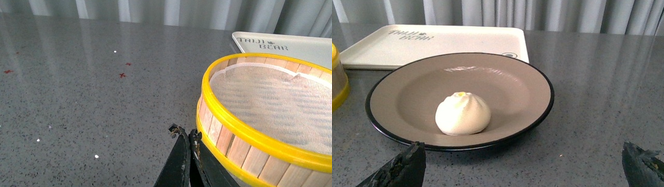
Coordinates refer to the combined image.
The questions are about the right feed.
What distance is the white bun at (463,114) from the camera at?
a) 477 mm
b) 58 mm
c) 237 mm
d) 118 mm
c) 237 mm
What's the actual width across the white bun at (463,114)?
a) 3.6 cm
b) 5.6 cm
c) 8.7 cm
b) 5.6 cm
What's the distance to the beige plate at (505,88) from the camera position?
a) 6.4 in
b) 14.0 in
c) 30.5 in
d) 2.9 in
b) 14.0 in
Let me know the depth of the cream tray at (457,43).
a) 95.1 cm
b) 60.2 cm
b) 60.2 cm
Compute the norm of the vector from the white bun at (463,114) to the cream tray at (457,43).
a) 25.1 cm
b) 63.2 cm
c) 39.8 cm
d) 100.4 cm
c) 39.8 cm
